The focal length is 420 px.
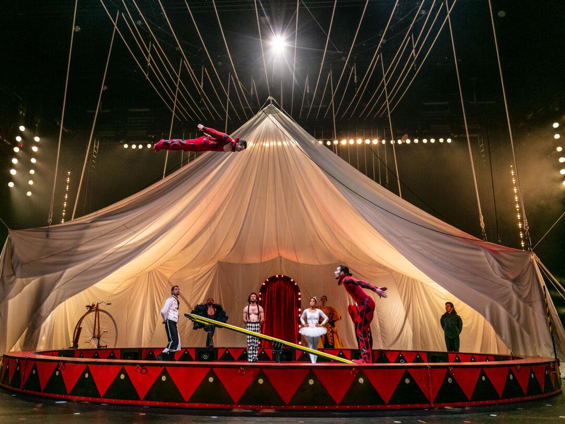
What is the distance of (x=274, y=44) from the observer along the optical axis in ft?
23.5

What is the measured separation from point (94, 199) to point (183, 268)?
117 inches

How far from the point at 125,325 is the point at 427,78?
9070mm

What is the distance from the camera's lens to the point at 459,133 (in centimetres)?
1055

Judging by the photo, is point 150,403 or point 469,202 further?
point 469,202

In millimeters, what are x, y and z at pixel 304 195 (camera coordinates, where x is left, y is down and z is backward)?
(-355, -278, -6933)

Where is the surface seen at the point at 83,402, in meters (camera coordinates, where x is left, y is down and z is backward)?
(1.94, 1.87, -4.09)

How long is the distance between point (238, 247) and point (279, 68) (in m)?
3.94

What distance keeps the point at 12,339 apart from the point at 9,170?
5284 mm

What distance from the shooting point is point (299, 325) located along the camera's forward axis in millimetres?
10167

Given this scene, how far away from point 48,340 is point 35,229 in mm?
4711

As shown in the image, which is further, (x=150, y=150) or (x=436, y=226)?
(x=150, y=150)

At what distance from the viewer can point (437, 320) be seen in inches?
388

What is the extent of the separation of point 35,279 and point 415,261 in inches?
177

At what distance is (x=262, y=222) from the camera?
8294 millimetres

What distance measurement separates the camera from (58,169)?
1018cm

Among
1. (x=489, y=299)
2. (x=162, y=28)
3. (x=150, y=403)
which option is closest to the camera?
(x=150, y=403)

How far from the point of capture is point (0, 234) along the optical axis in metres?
8.50

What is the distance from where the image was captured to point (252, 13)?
682 centimetres

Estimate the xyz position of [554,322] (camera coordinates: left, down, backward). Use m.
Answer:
(-3.85, 1.57, -5.97)

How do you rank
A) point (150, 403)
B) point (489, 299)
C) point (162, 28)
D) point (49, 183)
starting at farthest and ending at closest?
1. point (49, 183)
2. point (162, 28)
3. point (489, 299)
4. point (150, 403)

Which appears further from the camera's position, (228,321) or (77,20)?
(228,321)

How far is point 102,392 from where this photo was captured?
410cm
